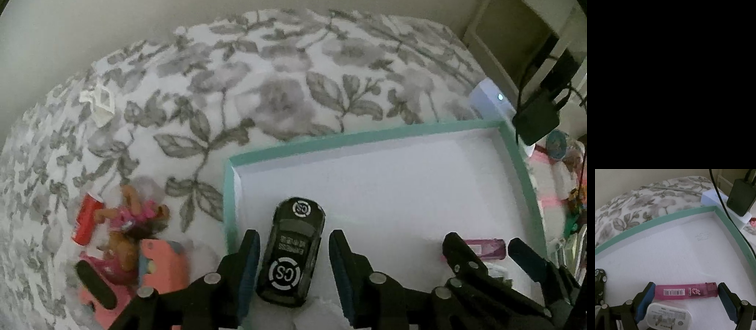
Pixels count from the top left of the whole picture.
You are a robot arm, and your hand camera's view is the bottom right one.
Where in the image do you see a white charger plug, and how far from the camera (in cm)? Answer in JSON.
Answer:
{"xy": [668, 318], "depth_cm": 6.7}

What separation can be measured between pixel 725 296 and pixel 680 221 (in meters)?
0.13

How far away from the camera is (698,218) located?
16.4 cm

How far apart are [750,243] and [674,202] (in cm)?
19.1

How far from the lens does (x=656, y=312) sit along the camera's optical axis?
0.233 feet

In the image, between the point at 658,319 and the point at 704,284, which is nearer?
the point at 658,319

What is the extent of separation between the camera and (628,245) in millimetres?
158

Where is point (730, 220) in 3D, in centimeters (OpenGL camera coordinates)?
(9.2, 5.2, -13.6)

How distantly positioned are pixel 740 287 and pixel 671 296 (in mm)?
103

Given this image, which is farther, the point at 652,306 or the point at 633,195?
the point at 633,195

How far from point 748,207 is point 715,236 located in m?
0.08

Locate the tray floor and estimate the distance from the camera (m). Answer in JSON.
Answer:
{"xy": [668, 249], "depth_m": 0.147}

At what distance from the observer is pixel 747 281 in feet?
0.36

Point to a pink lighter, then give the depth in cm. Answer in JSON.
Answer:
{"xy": [684, 292], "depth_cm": 10.2}

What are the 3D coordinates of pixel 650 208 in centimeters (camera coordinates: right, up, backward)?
(-6.1, 9.6, -20.2)

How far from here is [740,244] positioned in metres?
0.12

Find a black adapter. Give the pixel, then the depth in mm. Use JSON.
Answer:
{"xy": [741, 197], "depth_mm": 111}

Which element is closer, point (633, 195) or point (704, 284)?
point (704, 284)

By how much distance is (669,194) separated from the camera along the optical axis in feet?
0.74

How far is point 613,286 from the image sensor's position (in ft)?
0.42

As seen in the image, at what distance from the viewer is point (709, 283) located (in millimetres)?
105
